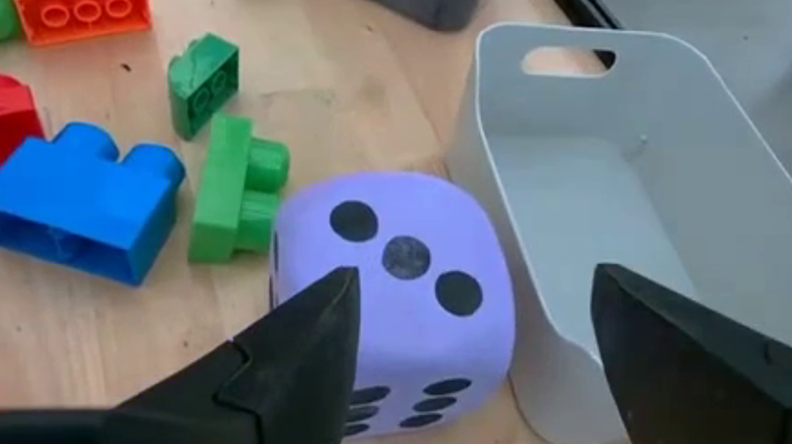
1. If the camera pans steadily, which direction, right or left, makes the blue block at (x=77, y=210) drop out of view soonest?
right
2. Which of the blue block at (x=77, y=210) or the purple die at (x=392, y=222) could be slid right, as the camera sees it, without getting any closer to the other?
the purple die
